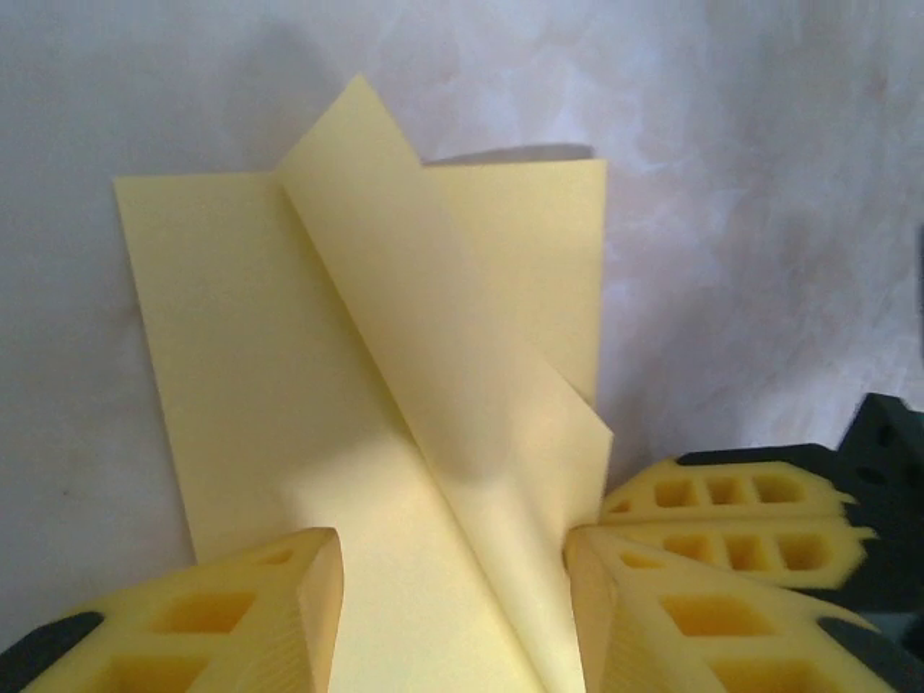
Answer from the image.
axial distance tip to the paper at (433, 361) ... 0.021 m
